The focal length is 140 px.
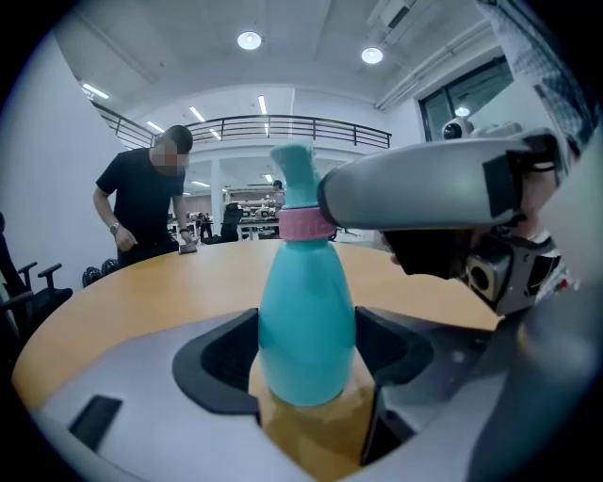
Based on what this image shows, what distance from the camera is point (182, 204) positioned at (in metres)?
0.70

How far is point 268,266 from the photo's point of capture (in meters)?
0.40

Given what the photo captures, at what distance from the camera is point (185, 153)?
0.60 m

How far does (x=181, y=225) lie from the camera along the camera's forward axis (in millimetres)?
701

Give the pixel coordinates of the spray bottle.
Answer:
(305,321)
